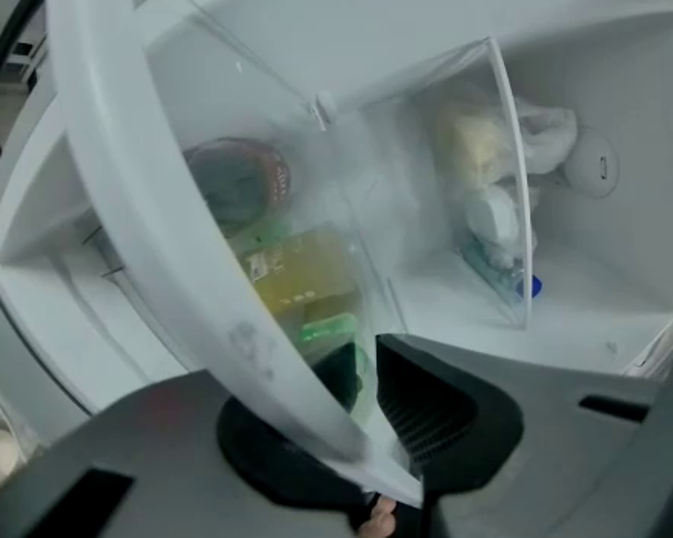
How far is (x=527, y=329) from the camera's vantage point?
1.017 feet

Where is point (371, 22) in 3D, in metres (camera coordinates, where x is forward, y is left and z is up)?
(0.090, -0.016, 0.145)

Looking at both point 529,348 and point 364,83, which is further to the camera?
point 529,348

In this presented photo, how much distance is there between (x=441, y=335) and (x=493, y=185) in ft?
0.902

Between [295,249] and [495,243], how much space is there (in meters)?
0.317

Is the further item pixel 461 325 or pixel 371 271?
pixel 371 271

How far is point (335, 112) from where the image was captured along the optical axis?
366 millimetres

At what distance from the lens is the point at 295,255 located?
0.951 feet

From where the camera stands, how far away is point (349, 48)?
12.1cm

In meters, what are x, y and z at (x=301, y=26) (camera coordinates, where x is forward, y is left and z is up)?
(0.081, 0.022, 0.122)

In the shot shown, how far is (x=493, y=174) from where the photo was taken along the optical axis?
0.297 m

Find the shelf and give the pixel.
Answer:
(143, 176)

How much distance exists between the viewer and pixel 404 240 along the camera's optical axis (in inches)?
21.34

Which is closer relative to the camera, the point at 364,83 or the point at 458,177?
the point at 364,83

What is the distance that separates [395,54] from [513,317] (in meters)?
0.424

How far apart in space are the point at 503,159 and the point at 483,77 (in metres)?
0.191

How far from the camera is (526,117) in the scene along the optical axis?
241 millimetres

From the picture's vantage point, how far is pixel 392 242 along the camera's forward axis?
544mm
